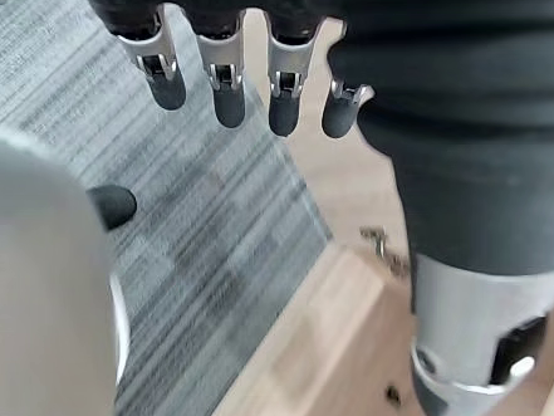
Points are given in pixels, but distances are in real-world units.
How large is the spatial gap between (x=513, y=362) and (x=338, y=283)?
0.601m

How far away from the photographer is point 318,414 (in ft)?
2.101

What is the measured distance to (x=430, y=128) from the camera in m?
0.064

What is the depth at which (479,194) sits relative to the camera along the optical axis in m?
0.065

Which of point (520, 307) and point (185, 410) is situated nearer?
point (520, 307)

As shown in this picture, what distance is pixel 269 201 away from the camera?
0.699 m

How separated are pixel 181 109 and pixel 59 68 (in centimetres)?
18.2

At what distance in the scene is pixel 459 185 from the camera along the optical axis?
0.215 feet

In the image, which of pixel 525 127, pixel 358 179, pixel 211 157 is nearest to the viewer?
pixel 525 127

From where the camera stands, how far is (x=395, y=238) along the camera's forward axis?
0.584 m

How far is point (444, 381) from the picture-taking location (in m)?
0.097

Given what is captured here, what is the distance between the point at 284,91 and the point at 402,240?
45.1 centimetres

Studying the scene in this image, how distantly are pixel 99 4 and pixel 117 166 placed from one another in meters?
0.539

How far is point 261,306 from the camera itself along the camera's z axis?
0.680 metres

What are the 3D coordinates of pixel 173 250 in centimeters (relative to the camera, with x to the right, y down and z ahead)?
(-16.7, 6.9, 62.0)

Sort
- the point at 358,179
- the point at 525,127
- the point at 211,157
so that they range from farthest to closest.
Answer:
the point at 211,157, the point at 358,179, the point at 525,127

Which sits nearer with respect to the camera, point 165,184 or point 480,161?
point 480,161

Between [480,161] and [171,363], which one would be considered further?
[171,363]

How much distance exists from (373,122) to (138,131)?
0.596 m

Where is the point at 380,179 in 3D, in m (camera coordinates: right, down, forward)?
(0.137, -0.038, 0.537)

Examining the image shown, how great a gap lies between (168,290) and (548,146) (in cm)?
61.0

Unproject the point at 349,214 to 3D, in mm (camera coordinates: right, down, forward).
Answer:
(116, 10, 639)

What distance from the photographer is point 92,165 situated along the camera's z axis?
0.577m
